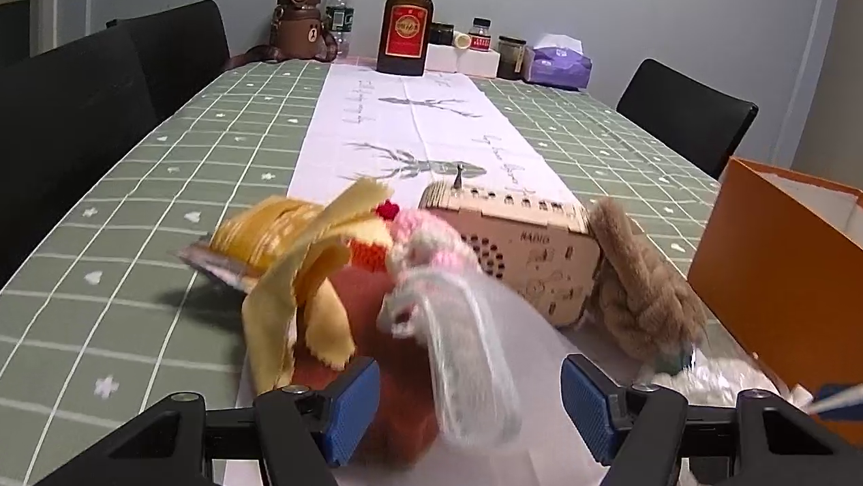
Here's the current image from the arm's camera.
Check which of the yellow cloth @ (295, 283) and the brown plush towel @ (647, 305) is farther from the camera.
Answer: That's the brown plush towel.
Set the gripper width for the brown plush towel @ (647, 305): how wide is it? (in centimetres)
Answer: I'd estimate 5.3 cm.
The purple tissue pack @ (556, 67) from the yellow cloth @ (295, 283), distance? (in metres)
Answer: Somewhere around 1.023 m.
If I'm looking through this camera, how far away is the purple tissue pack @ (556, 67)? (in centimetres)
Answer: Approximately 110.4 cm.
